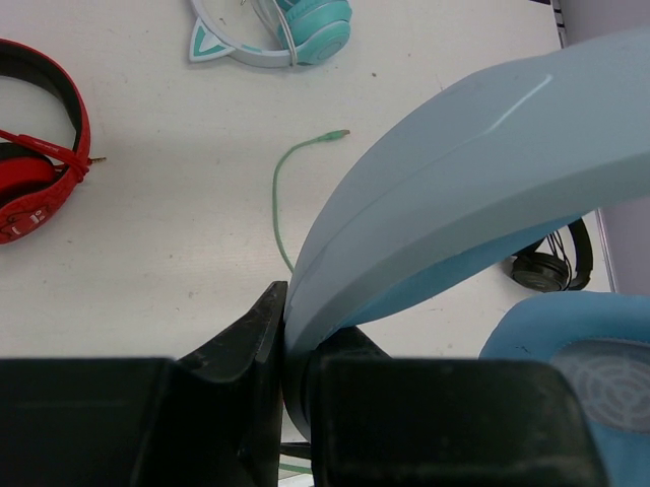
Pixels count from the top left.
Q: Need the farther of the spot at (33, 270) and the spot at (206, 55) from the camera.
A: the spot at (206, 55)
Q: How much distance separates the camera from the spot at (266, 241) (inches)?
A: 18.0 inches
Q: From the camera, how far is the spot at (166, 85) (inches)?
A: 17.5 inches
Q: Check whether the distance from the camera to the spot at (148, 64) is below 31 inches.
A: yep
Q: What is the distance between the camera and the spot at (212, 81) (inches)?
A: 18.2 inches
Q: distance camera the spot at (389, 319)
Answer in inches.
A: 19.5 inches
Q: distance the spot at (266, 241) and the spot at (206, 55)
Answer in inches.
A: 8.7 inches
